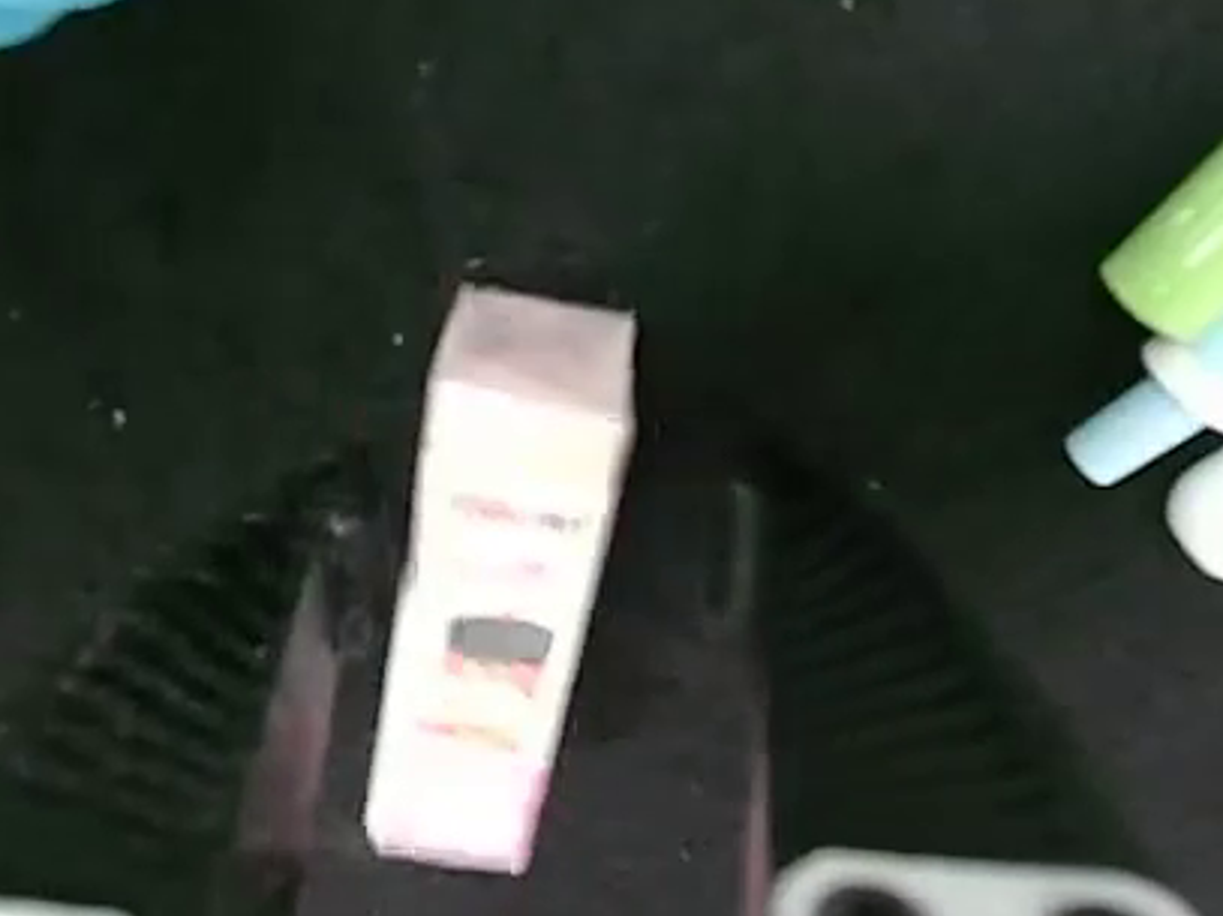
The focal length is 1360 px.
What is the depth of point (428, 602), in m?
0.121
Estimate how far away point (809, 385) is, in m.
0.122
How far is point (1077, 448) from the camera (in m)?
0.120
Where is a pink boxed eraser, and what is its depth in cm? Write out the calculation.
Pixel: (506, 626)
Edge pixels: (410, 566), (591, 598)
Size in pixels = √((591 − 410)² + (598 − 566)²) = 184 px
Physical size ≈ 1.6 cm
Depth = focal length × physical size / size in pixels = 1360 × 1.6 / 184 = 11.8 cm
